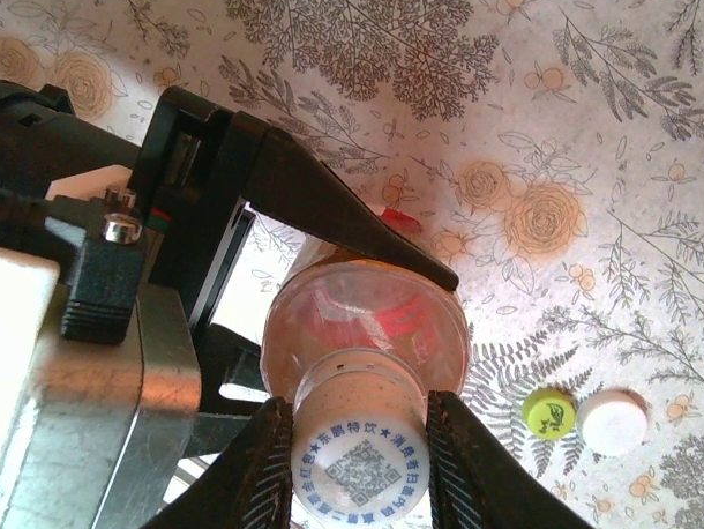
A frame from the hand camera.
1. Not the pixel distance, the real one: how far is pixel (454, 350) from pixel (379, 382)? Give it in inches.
About 1.9 inches.
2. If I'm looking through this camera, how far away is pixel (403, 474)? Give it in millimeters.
About 86 millimeters.
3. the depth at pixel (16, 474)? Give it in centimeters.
About 6.0 centimeters.
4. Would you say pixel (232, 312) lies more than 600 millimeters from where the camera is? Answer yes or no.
No.
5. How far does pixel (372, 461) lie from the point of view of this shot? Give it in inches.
About 3.4 inches.
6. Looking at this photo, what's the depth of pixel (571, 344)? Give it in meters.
About 0.276 meters.
